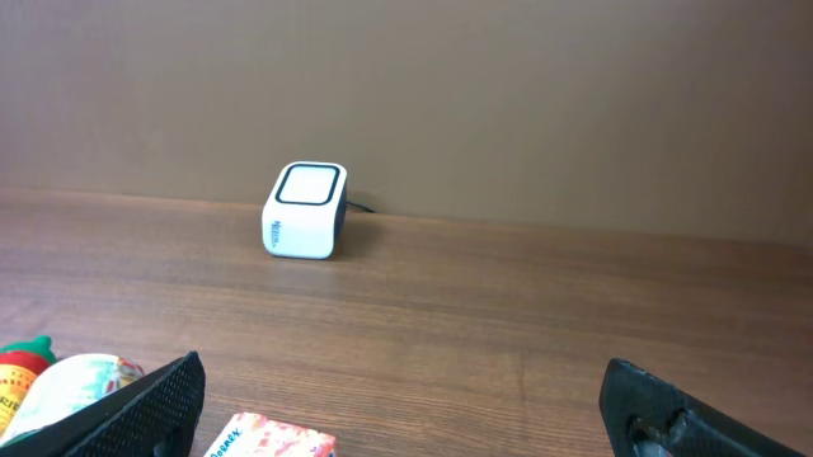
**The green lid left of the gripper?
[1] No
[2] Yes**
[2] Yes

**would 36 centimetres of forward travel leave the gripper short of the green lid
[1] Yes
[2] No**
[2] No

